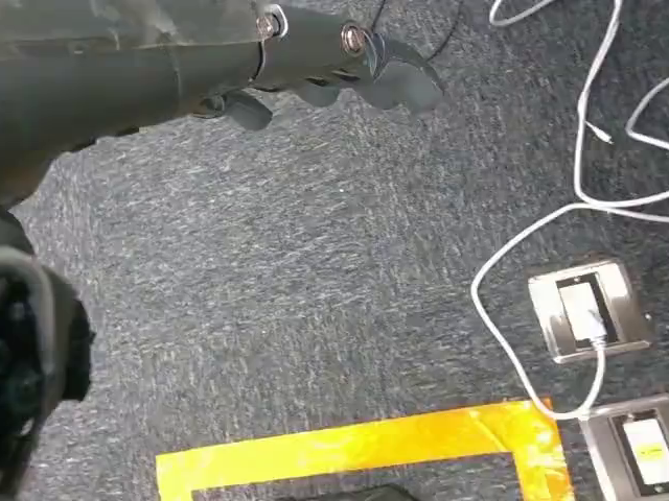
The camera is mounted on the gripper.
Distance between the spot at <181, 444> and the spot at <567, 48> please
Use m. Number only. Answer: 0.805
In this picture, how far from the camera is the spot at <208, 412> in m? Number only. Answer: 0.677
Out of the spot at <181, 444> and the spot at <379, 449>, which is closer in? Answer: spot at <379, 449>
Determine whether the spot at <516, 316> is positioned farther from the camera than the spot at <188, 213>. Answer: No
What distance is the spot at <391, 22> from the camera at in m? Number only. Answer: 0.691
Any idea how far the spot at <516, 316> is from the spot at <208, 412> in m? Number only. Answer: 0.466
